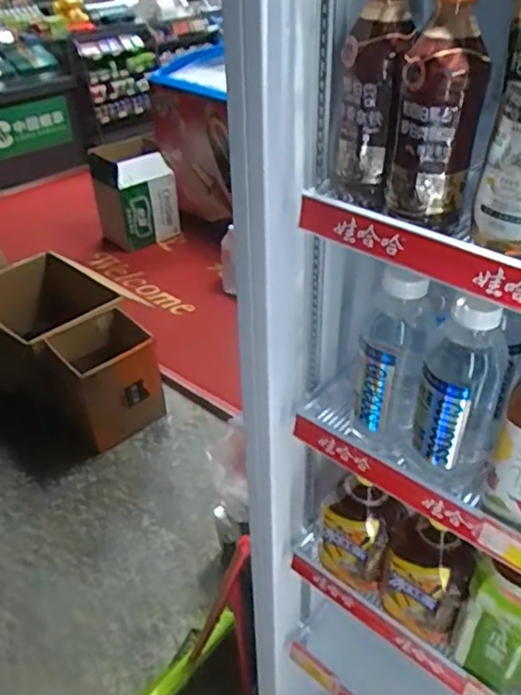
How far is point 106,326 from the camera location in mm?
2401

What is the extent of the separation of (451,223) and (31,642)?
1.835 meters

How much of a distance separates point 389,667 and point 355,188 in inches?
42.40

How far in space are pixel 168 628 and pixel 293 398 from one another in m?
1.373

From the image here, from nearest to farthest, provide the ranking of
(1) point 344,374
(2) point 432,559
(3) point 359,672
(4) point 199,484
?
1. (2) point 432,559
2. (1) point 344,374
3. (3) point 359,672
4. (4) point 199,484

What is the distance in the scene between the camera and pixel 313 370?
0.728 m

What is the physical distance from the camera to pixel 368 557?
2.488ft

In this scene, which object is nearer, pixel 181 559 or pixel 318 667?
pixel 318 667

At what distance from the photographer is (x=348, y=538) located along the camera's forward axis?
75.7 cm

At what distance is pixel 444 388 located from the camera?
530 mm

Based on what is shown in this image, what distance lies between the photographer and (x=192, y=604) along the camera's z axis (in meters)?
1.865

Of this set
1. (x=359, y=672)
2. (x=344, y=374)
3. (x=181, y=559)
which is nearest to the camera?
(x=344, y=374)

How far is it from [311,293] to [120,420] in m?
1.751

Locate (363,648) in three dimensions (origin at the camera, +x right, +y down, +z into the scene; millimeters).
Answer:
(210, 610, 1253)

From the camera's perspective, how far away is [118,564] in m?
1.964

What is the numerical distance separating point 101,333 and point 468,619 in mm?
1936

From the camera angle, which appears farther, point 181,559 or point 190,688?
point 181,559

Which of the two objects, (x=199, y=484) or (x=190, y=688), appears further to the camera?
(x=199, y=484)

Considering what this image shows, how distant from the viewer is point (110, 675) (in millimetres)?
1662

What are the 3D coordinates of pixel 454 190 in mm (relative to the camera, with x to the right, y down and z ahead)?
(150, -121, 463)

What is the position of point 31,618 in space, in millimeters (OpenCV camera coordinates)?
(-677, 802, 1860)

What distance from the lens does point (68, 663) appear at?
1.779 m

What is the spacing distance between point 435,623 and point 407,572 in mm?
88
